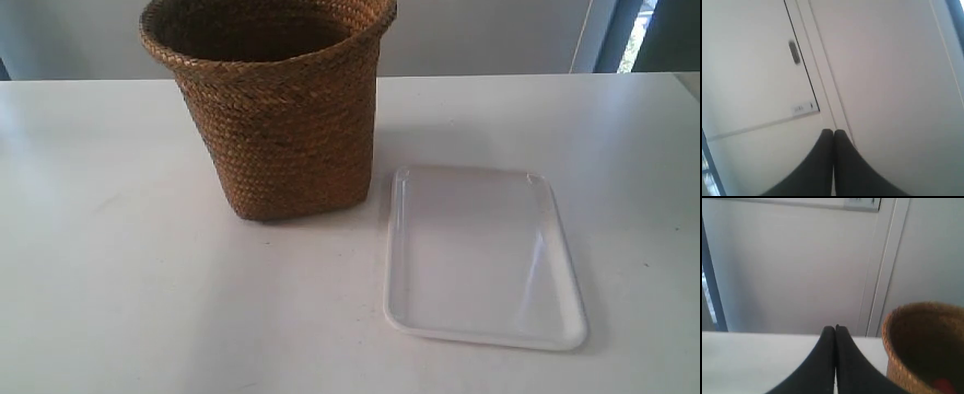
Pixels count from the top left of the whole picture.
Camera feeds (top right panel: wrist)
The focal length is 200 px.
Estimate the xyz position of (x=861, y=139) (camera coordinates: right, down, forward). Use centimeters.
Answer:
(13.8, 23.2, 94.8)

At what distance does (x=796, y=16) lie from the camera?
906 mm

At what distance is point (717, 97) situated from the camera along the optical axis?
963 millimetres

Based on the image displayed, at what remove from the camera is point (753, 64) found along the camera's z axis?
3.077 ft

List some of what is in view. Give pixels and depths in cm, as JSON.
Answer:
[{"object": "dark handle", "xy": [794, 52], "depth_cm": 91.7}]

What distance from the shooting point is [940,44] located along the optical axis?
878mm

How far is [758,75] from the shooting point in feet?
3.084

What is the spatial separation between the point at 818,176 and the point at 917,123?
37.44 inches

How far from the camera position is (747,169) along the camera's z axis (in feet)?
3.293

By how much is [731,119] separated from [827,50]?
0.567m

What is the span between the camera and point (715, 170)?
1.003m

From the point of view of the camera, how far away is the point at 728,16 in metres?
0.928

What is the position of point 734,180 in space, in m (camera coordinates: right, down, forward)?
(-0.485, 0.454, 1.014)

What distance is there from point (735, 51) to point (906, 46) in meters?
0.776

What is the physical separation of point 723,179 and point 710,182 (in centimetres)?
6.2
